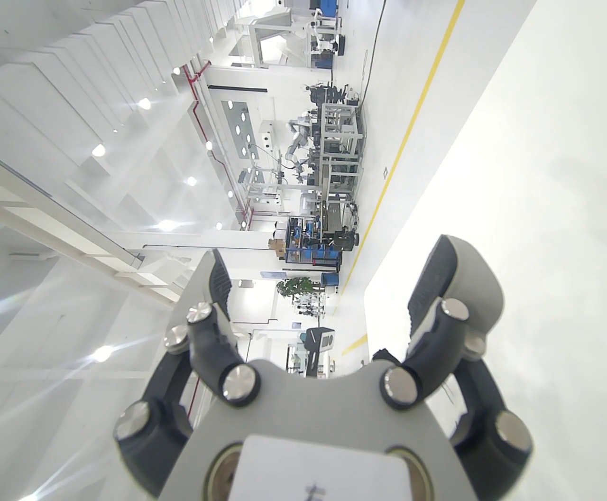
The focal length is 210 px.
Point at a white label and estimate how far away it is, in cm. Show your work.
Pixel: (322, 462)
Endpoints: (236, 468), (408, 468)
Size in the image = 408 - 236 = 172 px
True size ~ 3.5 cm
Depth = focal length * true size / size in the image = 210 * 3.5 / 172 = 4.3 cm
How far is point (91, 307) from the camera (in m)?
4.082
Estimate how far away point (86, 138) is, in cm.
321.3
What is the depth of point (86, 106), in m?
3.070
